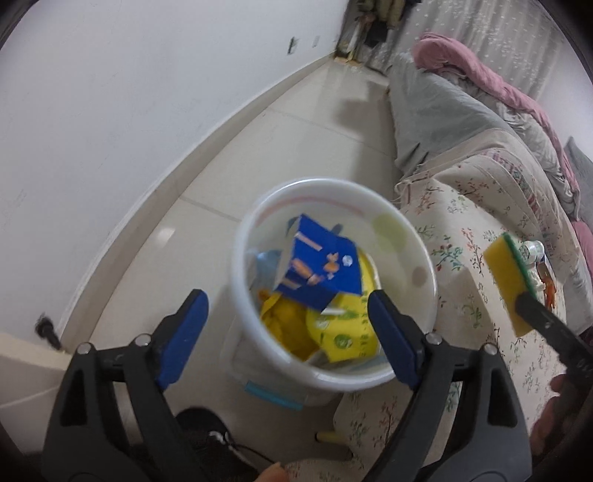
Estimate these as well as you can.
Relative to the point at x=287, y=342, how far back does the point at x=269, y=86 sit?
A) 89.8 cm
B) 60.6 cm
C) 132.9 cm
D) 41.0 cm

B

What's the camera's distance to the point at x=447, y=161?
A) 18.0 cm
B) 32.3 cm

B

Depth to the point at x=133, y=101, please.
A) 51.2 cm
B) 26.8 cm

B

Give me the range from the camera to the point at x=445, y=178.
A) 11.8 cm
B) 25.2 cm

B

Nearer to camera: the point at x=296, y=115, or the point at x=256, y=203?
A) the point at x=256, y=203
B) the point at x=296, y=115

A

How much is the distance from the point at x=269, y=86 to the point at x=447, y=161?
A) 78.1 cm
B) 150.1 cm

A

